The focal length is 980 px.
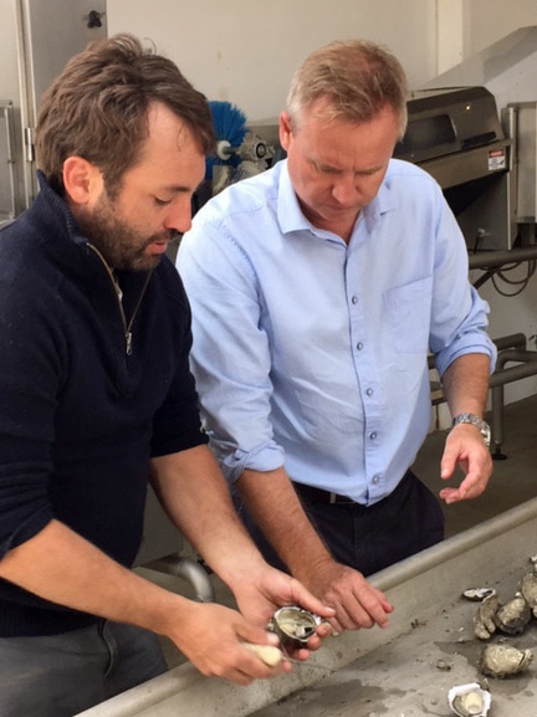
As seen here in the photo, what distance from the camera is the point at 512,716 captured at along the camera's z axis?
109 cm

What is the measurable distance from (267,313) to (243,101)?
7.14 feet

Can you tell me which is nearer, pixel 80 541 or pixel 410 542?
pixel 80 541

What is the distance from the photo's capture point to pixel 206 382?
1.39 metres

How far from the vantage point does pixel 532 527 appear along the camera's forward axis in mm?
1572

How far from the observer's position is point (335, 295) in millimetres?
1458

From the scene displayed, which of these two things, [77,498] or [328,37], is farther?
[328,37]

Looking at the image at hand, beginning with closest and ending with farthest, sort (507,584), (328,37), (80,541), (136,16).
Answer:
(80,541) → (507,584) → (136,16) → (328,37)

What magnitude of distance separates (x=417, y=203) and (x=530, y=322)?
3.46 m

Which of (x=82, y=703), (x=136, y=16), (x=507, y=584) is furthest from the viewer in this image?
(x=136, y=16)

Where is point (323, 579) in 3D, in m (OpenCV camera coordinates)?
(0.07, 0.29, 1.28)

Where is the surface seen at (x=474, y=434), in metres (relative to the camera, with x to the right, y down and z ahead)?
(0.31, 0.11, 1.47)

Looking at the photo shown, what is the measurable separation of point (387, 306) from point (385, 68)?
355 mm

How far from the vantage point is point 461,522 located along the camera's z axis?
3384 mm

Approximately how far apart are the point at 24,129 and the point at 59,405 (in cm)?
135

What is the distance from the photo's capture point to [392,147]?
53.6 inches

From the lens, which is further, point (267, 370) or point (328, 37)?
point (328, 37)

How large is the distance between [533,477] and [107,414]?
303 centimetres

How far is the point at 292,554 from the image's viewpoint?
1313 mm

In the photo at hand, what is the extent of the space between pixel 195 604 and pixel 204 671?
0.23 feet

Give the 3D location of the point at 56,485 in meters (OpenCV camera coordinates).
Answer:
(-0.23, 0.14, 1.09)

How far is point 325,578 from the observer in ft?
4.20

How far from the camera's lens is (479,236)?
3366 mm
